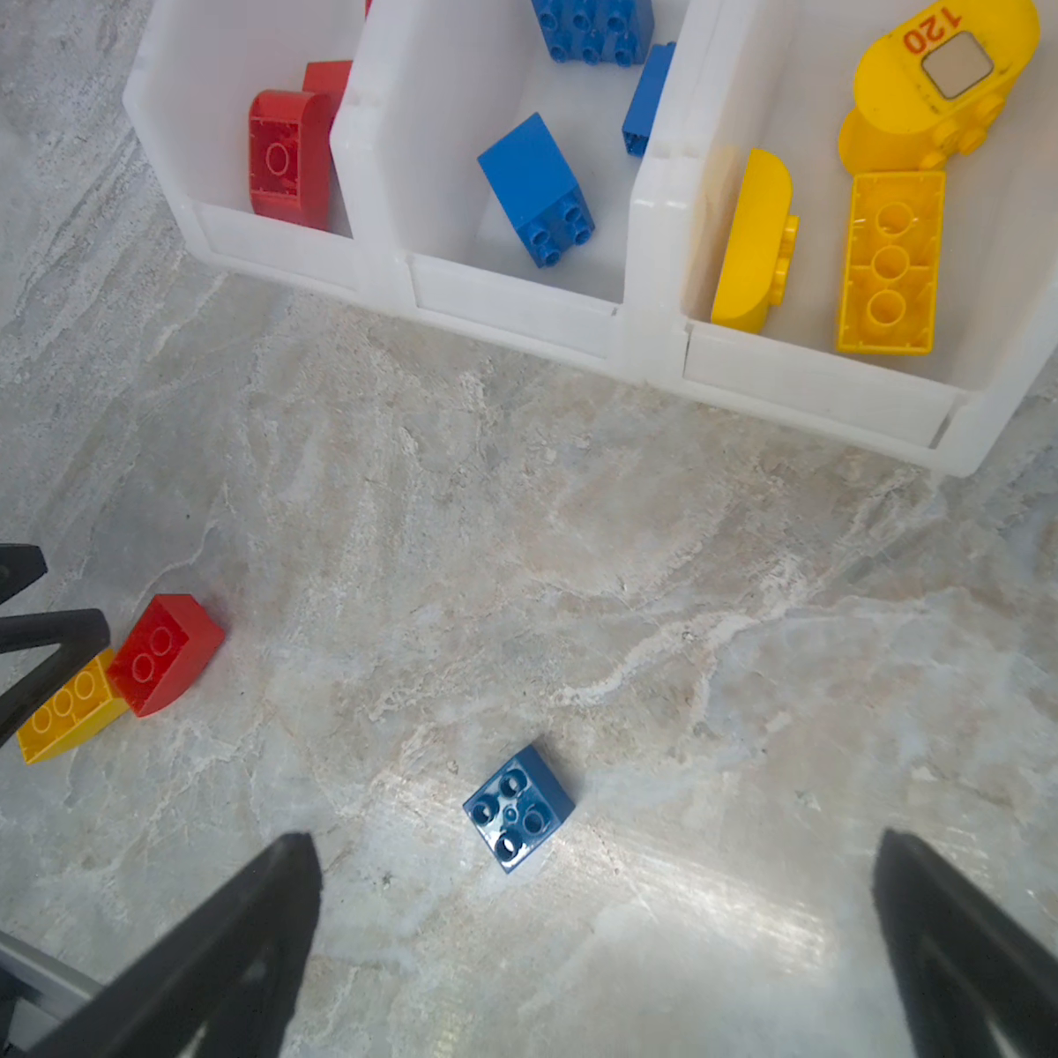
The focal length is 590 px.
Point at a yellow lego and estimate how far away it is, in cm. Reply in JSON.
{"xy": [762, 229], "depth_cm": 22.1}
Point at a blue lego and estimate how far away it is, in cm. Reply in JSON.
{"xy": [527, 170], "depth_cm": 24.9}
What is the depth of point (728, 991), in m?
0.233
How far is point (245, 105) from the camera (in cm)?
28.9
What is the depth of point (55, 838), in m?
0.324
